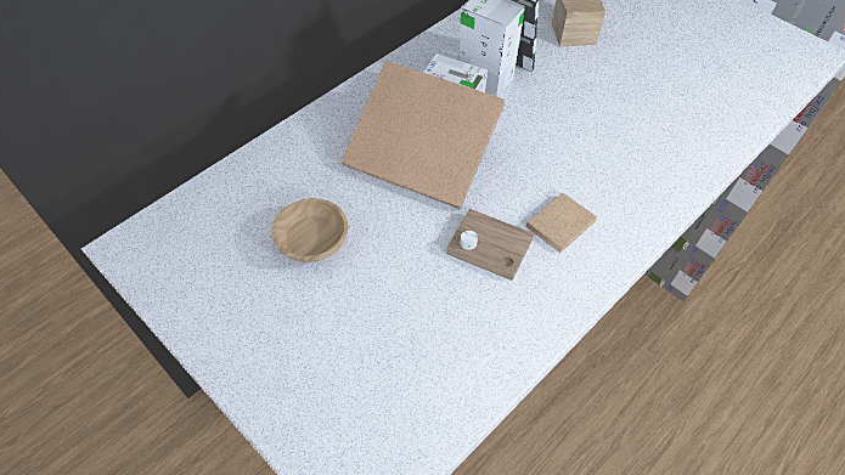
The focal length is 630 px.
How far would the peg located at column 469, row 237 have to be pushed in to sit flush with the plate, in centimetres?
1.2

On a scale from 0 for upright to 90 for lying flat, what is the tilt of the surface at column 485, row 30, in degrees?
0

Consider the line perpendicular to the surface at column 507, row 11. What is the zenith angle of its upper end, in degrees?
1

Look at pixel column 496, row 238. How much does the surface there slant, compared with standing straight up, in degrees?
90

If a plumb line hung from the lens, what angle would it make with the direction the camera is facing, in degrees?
36

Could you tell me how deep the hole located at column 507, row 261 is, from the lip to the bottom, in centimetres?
0.5

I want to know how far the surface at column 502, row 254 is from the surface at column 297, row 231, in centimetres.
25.6

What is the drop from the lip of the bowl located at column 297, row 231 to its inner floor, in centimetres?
1.9

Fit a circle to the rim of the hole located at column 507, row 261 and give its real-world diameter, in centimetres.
1.5

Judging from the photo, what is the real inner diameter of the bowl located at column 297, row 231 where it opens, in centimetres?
8.4

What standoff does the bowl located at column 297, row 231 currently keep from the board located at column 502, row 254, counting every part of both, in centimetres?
12.2

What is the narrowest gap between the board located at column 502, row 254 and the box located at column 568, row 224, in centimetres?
0.9

